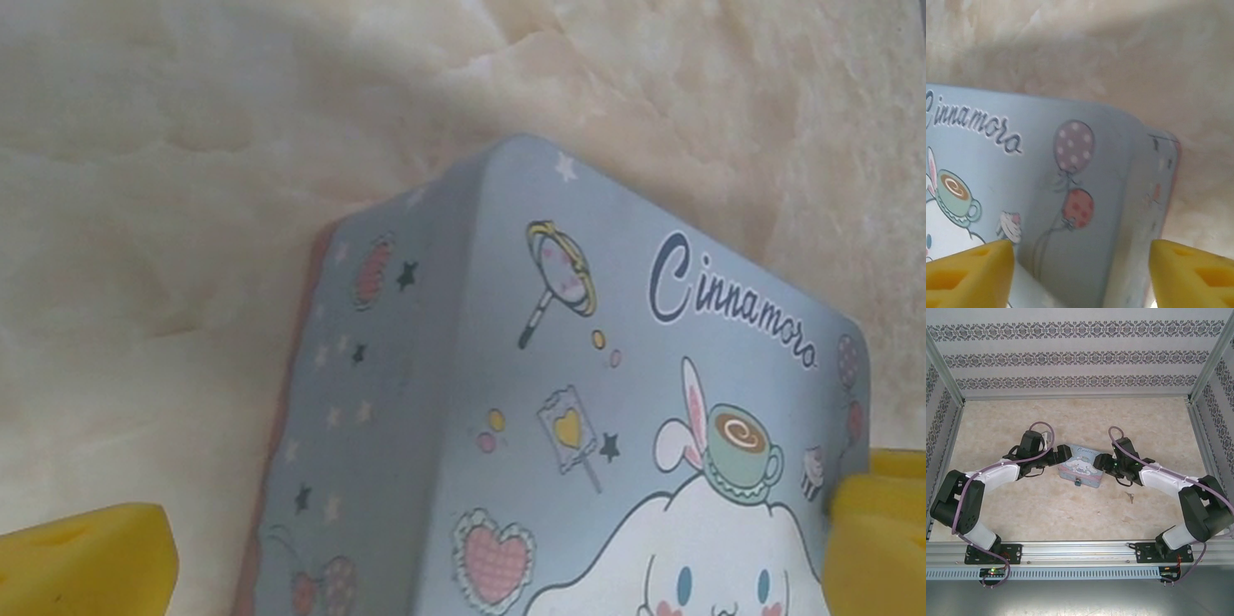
The fingertips would draw level with the tin seen at 605,449 after a forward move of 3.5cm.
Centering the tool tip on the tin seen at 605,449 calls for a sideways translation of 2.1cm right.
